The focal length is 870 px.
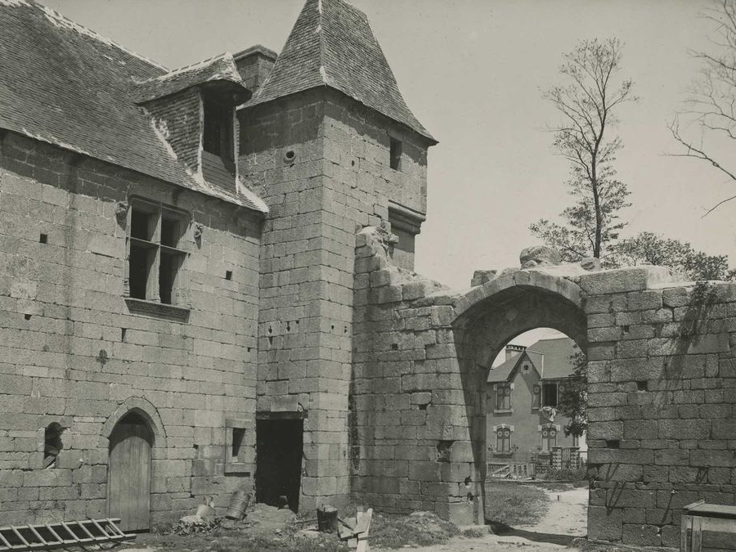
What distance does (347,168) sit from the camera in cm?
1637

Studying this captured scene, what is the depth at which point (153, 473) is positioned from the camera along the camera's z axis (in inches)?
538

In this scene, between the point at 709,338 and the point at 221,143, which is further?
the point at 221,143

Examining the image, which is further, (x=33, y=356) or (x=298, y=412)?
(x=298, y=412)

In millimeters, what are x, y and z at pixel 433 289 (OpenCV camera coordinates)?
(1184, 235, 15633)

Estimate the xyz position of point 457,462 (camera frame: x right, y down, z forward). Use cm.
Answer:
(153, 319, 1485)

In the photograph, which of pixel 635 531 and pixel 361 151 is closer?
pixel 635 531

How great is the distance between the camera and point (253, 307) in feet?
52.7

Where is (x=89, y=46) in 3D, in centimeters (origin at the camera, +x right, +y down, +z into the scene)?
(-540, -446, 1677)

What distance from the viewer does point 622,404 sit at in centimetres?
1293

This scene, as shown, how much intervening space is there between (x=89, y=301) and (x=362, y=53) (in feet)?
27.9

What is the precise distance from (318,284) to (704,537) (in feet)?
25.2

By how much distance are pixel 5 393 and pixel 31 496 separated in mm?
1477

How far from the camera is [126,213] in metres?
13.7

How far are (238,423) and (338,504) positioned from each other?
2.29 metres

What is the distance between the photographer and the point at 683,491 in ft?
40.0

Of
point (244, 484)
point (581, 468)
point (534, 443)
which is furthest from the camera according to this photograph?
point (534, 443)

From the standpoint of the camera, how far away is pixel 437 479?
14.9m

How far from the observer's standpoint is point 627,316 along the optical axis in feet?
42.9

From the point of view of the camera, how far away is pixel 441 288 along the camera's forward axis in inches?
623

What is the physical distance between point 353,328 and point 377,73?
5.79 m

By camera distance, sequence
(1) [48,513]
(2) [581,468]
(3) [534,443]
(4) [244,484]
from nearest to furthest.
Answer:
(1) [48,513]
(4) [244,484]
(2) [581,468]
(3) [534,443]

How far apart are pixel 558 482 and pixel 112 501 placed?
20.2 m
